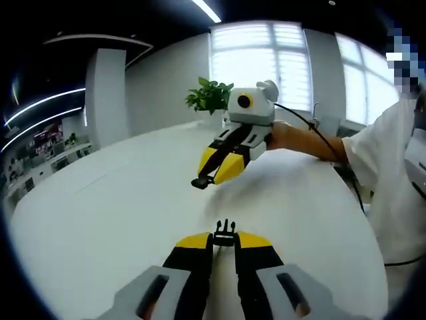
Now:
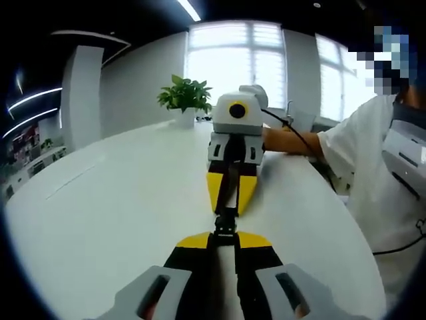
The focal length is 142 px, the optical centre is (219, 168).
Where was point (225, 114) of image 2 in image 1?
moved
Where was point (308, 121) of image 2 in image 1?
[334, 124]
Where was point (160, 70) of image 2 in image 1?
[186, 72]
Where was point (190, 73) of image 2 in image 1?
[214, 75]
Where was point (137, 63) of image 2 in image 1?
[162, 65]
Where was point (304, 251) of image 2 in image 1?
[317, 251]
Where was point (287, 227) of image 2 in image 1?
[305, 227]
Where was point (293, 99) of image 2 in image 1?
[319, 101]
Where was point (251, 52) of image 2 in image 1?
[275, 53]
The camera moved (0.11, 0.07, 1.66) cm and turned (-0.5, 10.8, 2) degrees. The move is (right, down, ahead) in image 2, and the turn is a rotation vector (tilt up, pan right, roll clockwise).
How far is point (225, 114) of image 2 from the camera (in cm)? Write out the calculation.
In image 1: it moved, so can't triangulate
Depth ≈ 19.2 cm
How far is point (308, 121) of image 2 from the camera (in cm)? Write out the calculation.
In image 1: (334, 124)
Lens distortion: too large to triangulate
Depth ≈ 146.1 cm
